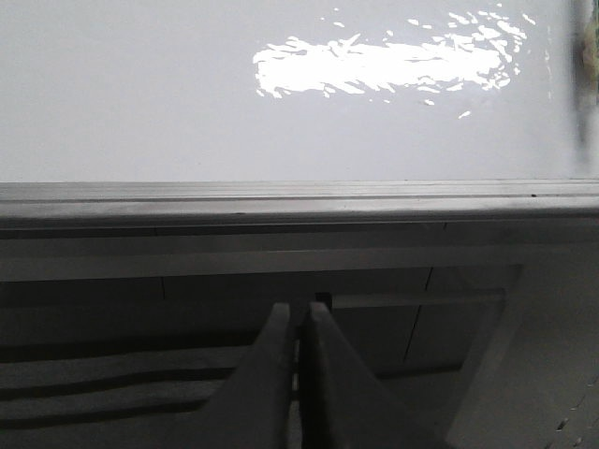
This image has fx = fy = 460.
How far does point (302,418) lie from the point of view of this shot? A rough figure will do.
In camera coordinates, point (302,418) has a depth of 10 centimeters.
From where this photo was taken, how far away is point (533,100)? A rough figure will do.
The camera's distance to point (533,100) comes out to 27 centimeters.
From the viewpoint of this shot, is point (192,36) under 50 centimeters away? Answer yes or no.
Yes
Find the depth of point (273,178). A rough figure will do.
In this image, the depth of point (273,178) is roughly 25 centimeters.
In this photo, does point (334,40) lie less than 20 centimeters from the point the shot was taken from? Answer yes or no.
No
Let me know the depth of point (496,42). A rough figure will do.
Point (496,42) lies at roughly 27 centimeters from the camera.
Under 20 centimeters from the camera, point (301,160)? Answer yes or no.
No
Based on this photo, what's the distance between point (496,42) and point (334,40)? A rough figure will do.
Point (334,40) lies at a distance from point (496,42) of about 10 centimeters.
